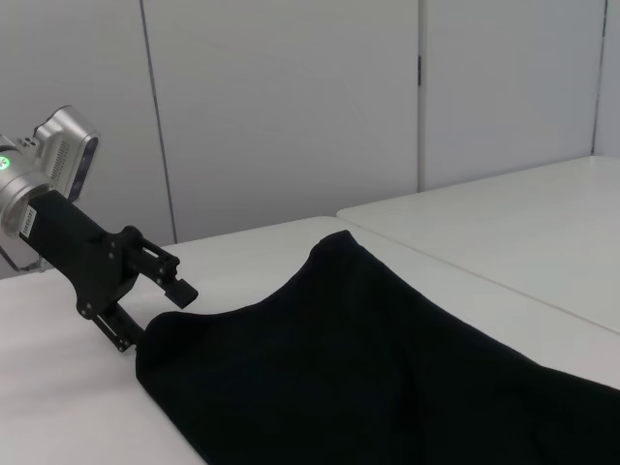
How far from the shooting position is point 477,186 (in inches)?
38.75

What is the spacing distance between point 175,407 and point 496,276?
0.355 meters

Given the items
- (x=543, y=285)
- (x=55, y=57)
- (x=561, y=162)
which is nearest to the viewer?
(x=543, y=285)

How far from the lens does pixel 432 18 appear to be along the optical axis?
905 millimetres

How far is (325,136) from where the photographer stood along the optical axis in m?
0.902

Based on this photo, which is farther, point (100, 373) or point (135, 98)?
point (135, 98)

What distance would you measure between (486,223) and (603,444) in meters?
0.464

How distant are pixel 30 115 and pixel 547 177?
80.6cm

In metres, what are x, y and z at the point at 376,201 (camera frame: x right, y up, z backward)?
(0.096, 0.051, -0.931)

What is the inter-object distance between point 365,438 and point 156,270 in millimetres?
201

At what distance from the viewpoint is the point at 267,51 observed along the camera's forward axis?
837mm

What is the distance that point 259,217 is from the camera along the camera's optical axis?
90.6cm

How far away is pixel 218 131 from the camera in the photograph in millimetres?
848

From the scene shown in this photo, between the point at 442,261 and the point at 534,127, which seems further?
the point at 534,127

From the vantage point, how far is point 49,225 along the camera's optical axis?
1.534 ft

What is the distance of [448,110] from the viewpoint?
964mm

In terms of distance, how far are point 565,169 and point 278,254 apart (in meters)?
0.613

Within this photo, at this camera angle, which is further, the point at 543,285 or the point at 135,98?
the point at 135,98

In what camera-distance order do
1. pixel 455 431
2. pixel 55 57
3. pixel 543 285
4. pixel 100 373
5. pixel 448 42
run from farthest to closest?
pixel 448 42 → pixel 55 57 → pixel 543 285 → pixel 100 373 → pixel 455 431

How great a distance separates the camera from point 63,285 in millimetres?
667

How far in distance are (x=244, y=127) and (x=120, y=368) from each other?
466 mm

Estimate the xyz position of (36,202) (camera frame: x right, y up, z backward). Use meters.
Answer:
(-0.223, 0.025, -0.474)

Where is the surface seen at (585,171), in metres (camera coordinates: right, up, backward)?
(0.470, 0.109, -1.034)
